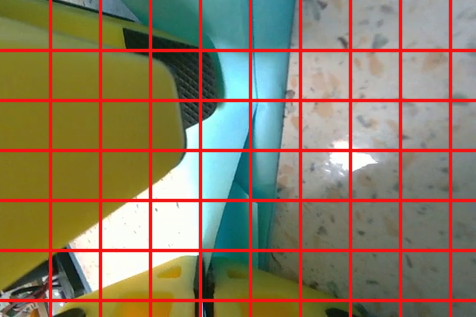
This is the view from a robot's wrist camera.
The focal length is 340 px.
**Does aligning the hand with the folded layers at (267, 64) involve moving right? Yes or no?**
Yes.

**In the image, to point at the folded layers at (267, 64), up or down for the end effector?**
up

